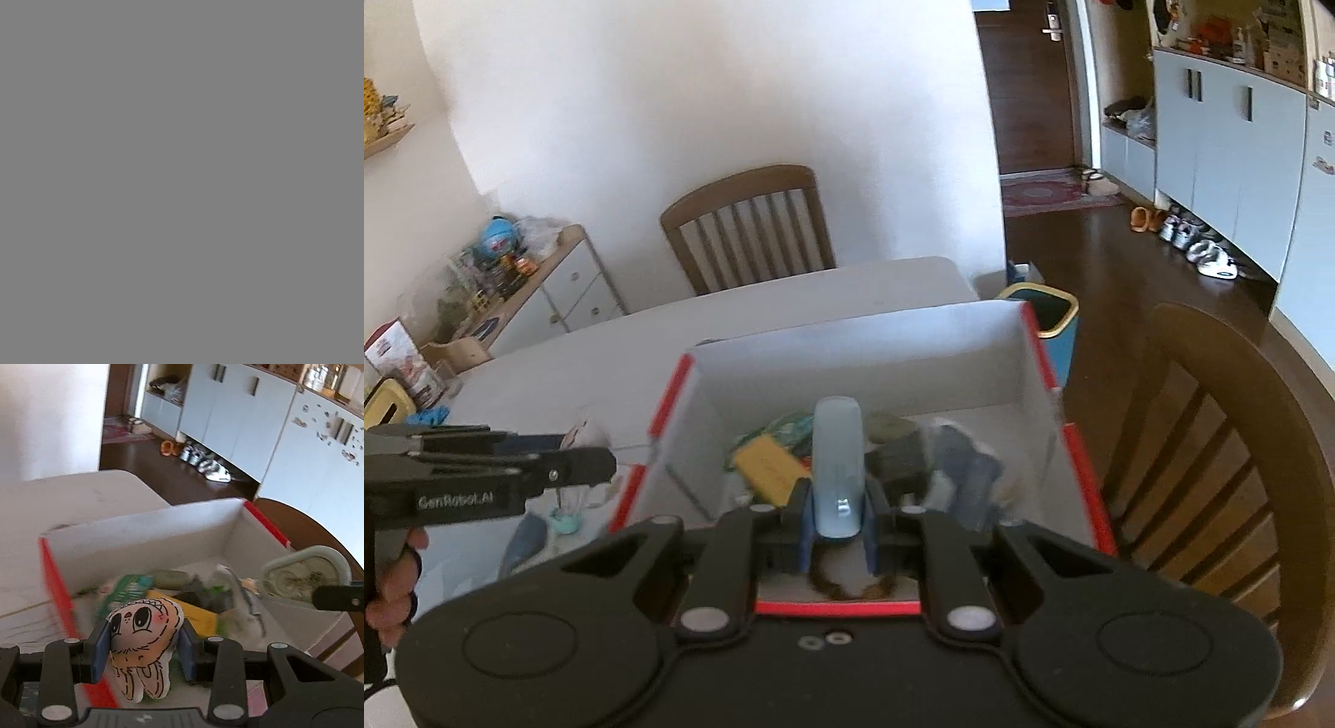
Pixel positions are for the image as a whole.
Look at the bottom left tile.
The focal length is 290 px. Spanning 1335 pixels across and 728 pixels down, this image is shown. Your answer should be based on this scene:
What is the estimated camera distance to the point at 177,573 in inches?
15.29

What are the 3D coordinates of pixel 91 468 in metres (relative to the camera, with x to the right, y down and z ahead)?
(-0.439, -0.391, 1.373)

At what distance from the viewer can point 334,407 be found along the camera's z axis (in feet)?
4.81

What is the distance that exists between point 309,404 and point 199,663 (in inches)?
76.50

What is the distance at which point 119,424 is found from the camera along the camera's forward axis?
2792 mm

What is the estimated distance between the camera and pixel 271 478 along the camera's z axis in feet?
6.52

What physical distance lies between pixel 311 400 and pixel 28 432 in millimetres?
1624

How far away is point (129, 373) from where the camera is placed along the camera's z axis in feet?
8.75

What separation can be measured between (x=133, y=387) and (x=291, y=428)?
5.946 feet

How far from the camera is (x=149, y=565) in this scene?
1.243 feet

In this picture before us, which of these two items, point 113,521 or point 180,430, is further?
point 180,430

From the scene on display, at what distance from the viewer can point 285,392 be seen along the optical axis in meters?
1.68

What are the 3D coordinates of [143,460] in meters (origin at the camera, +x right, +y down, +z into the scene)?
(-0.309, -0.718, 2.366)

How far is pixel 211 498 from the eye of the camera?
7.042ft

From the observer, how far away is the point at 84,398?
1.10m

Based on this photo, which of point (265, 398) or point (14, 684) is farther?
point (265, 398)

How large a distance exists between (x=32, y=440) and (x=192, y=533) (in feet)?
3.37

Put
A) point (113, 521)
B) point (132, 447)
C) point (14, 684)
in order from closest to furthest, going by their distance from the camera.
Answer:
point (14, 684) < point (113, 521) < point (132, 447)

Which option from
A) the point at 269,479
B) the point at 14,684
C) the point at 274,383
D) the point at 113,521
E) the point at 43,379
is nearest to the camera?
the point at 14,684

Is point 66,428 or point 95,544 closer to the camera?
point 95,544

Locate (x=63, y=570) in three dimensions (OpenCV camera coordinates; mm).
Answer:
(-126, 26, 296)

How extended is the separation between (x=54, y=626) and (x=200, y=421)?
234.9cm

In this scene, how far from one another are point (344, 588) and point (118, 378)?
10.263 feet
